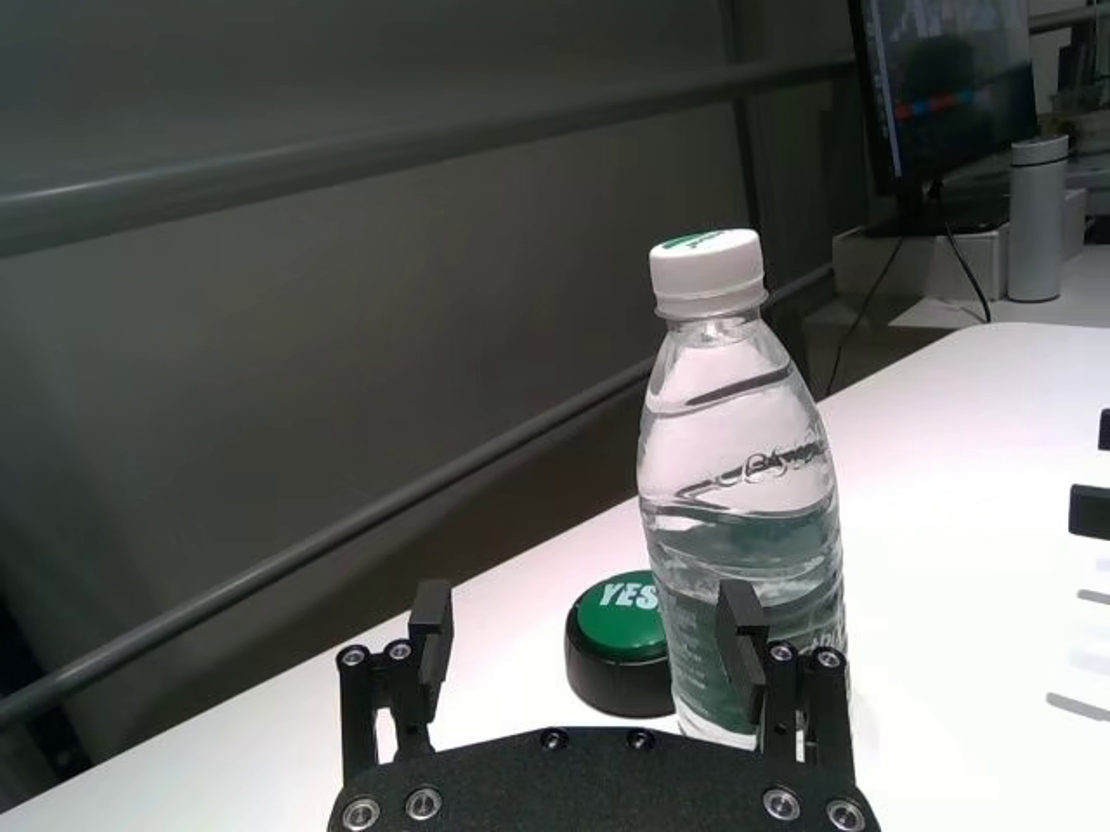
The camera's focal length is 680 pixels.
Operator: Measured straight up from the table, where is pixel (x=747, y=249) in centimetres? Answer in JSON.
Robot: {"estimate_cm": 22.5}
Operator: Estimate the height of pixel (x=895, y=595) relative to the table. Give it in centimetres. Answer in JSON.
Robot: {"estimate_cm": 0.0}
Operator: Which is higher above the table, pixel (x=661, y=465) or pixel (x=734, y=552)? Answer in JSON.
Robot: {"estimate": "pixel (x=661, y=465)"}
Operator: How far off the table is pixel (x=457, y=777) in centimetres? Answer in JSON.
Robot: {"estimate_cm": 18.1}
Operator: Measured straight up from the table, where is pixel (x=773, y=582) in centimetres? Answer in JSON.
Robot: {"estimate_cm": 12.8}
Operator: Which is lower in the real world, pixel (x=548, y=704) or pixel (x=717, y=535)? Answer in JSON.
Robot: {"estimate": "pixel (x=548, y=704)"}
